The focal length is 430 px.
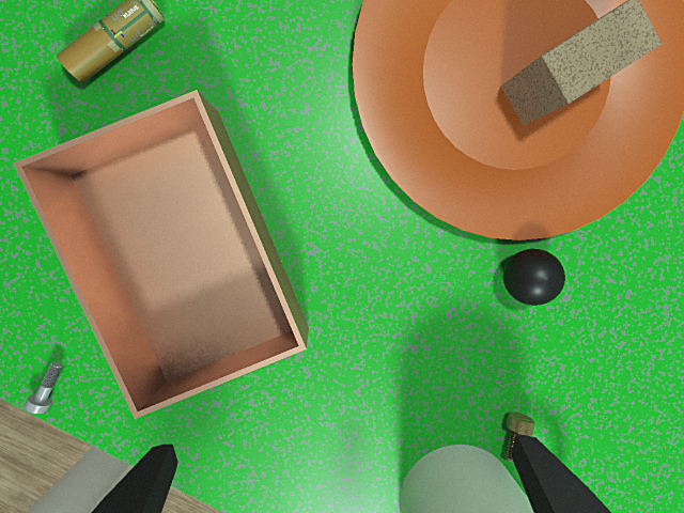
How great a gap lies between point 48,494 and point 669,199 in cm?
78.0

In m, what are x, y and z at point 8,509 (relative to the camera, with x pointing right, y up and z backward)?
(-0.927, -0.702, -1.188)

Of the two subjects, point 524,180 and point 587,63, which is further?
point 524,180

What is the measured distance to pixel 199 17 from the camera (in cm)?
29.4

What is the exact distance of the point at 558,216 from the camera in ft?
0.998

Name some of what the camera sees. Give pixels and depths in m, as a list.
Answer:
- battery (109, 37): 0.274 m
- bolt (518, 426): 0.312 m
- box (581, 62): 0.246 m
- bin (167, 251): 0.304 m
- plate (478, 134): 0.306 m
- ball (533, 277): 0.282 m

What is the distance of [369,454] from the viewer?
0.327 metres

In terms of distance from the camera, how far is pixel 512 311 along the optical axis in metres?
0.322

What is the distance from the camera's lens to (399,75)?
29.4cm

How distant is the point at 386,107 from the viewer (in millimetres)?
293

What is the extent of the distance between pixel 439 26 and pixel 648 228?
0.215m

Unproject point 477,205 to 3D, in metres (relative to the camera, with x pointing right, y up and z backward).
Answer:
(0.095, 0.036, -0.302)

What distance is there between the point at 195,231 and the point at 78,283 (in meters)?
0.079

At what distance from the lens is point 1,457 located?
1.175 metres

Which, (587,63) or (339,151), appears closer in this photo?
(587,63)

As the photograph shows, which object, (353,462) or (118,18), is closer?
(118,18)

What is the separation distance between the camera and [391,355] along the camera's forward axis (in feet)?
1.053

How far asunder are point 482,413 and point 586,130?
0.222m
